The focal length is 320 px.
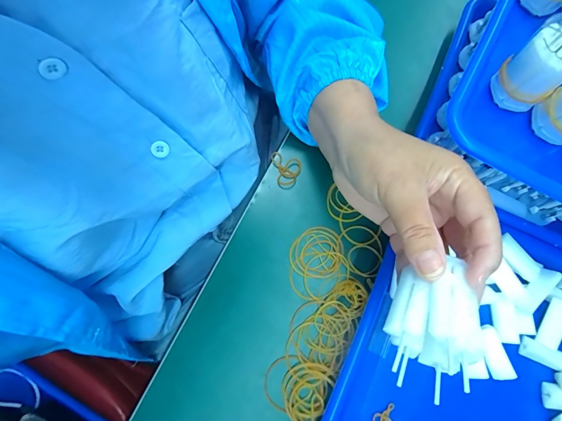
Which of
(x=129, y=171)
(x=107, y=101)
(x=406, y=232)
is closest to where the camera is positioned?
(x=406, y=232)

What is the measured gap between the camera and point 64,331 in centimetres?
25.1

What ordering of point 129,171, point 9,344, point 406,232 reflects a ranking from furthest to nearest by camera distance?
point 9,344 → point 129,171 → point 406,232

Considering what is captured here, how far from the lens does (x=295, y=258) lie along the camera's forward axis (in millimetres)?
302

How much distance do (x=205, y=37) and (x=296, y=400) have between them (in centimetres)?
29.6

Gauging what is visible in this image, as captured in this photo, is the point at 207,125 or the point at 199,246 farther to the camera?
the point at 199,246

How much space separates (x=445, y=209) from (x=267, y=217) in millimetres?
164

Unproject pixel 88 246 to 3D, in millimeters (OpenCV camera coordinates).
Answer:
(-128, 24, 232)

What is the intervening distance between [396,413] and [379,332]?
7.0cm

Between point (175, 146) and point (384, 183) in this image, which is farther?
point (175, 146)

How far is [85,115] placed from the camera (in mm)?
209

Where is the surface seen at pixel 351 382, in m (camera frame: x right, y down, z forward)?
(0.061, 0.147, 0.270)

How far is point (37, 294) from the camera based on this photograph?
0.712ft

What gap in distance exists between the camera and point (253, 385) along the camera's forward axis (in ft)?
0.925

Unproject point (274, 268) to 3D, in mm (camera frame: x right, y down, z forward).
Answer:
(-5, 55, 304)

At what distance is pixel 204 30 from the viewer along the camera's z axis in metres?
0.234

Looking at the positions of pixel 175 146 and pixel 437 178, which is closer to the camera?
pixel 437 178

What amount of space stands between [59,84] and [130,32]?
48 mm

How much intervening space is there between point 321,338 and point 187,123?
21.0 centimetres

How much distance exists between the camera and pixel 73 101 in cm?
20.1

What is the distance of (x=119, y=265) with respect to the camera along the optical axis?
298 millimetres

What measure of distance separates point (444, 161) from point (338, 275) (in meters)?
0.147

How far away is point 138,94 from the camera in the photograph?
22.1 centimetres
